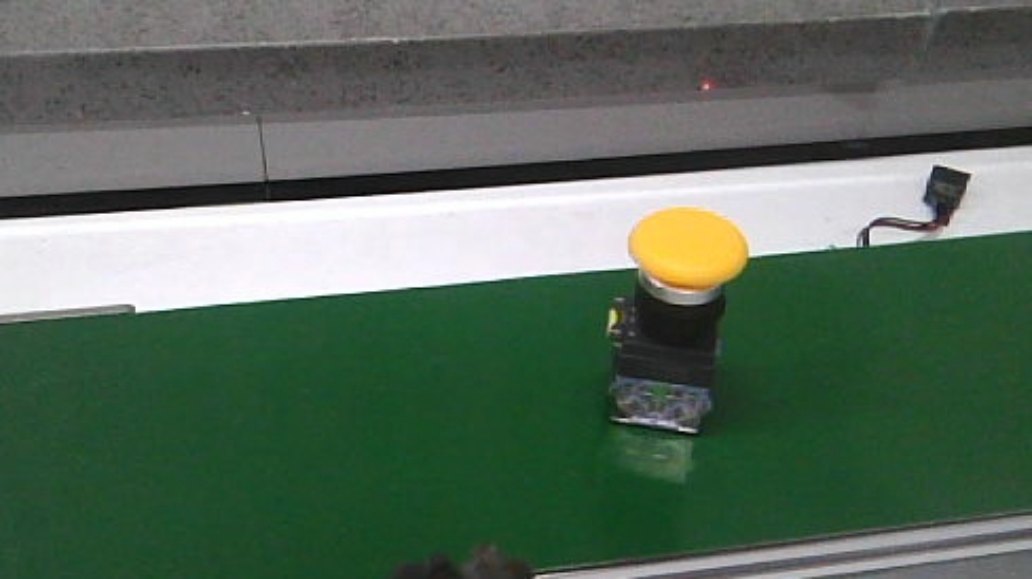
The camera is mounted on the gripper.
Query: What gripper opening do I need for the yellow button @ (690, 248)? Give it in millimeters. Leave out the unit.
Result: 37
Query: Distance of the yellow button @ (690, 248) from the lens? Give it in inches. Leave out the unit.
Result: 13.1
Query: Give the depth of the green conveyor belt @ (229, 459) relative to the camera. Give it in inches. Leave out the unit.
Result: 14.2
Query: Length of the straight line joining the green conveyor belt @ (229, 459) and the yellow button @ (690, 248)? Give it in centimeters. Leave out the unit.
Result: 17.1
